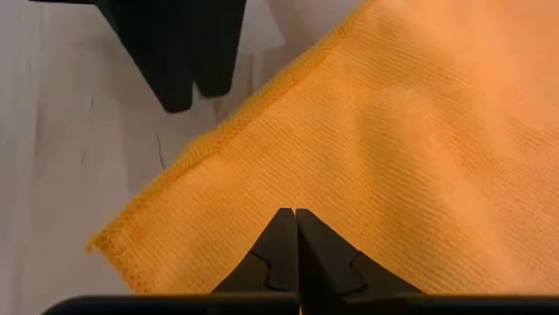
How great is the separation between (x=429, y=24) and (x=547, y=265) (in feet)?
0.352

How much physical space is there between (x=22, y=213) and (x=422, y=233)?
0.164 metres

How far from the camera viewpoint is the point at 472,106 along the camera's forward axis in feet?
0.464

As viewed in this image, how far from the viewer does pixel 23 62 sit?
0.646 feet

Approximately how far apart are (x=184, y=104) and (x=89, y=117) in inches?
2.82

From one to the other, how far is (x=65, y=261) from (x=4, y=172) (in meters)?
0.062

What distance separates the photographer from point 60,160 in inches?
6.25

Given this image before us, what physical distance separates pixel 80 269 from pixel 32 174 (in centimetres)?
5.8

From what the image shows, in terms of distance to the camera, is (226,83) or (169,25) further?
(226,83)

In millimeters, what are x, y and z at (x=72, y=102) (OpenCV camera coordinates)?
(-108, -29, 177)

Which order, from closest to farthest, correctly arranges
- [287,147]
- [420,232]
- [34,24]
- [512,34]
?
[420,232]
[287,147]
[512,34]
[34,24]

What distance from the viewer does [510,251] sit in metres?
0.114

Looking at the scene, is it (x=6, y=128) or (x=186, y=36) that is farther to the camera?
(x=6, y=128)

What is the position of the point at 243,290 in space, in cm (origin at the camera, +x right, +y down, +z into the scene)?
(-0.6, 2.3, 5.9)

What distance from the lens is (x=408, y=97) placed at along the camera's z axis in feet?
0.472

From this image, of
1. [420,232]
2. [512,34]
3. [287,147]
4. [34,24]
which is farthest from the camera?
[34,24]

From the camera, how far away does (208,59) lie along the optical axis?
0.135 meters

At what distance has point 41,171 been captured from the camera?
15.7cm

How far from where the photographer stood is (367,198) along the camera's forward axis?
4.92 inches

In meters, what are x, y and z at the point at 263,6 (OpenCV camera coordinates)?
(-0.009, -0.086, 0.197)

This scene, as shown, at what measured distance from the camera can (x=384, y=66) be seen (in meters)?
0.153

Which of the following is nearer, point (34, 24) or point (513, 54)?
point (513, 54)

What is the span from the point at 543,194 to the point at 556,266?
0.084 ft
